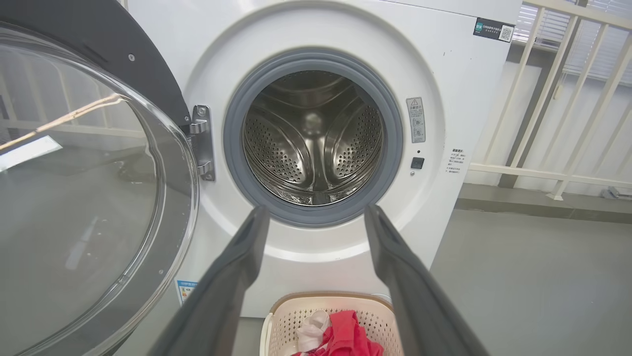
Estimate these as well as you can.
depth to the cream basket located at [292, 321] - 22.6 in
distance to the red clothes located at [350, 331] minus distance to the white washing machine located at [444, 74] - 2.8 in
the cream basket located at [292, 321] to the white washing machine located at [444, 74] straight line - 23.7 in
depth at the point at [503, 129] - 56.5 in
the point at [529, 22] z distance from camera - 46.1 in
